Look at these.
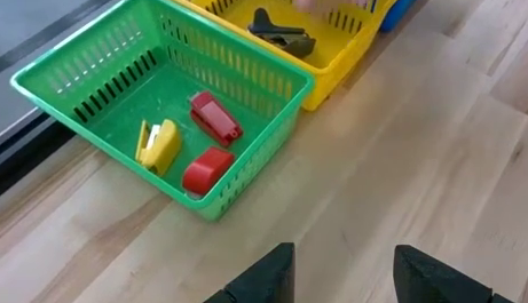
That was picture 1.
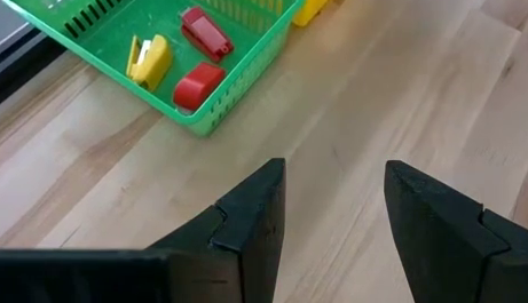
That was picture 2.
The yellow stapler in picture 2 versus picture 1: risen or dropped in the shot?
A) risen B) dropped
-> A)
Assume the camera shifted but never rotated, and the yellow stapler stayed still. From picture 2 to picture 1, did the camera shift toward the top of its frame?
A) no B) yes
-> B)
